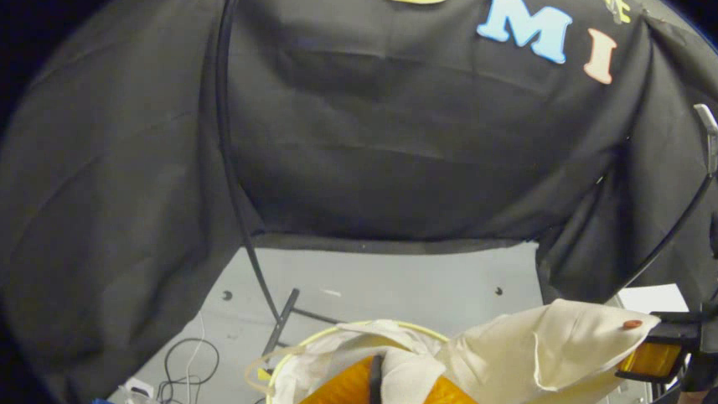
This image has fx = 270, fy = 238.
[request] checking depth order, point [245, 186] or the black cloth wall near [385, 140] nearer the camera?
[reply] the black cloth wall near [385, 140]
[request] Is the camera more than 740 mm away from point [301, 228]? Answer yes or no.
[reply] yes
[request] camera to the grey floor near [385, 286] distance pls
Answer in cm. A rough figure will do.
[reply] around 105 cm
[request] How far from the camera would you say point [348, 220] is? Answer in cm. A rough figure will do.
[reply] around 117 cm
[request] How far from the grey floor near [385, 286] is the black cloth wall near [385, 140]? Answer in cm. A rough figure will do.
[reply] around 66 cm
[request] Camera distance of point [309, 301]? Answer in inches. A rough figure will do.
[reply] around 38 in
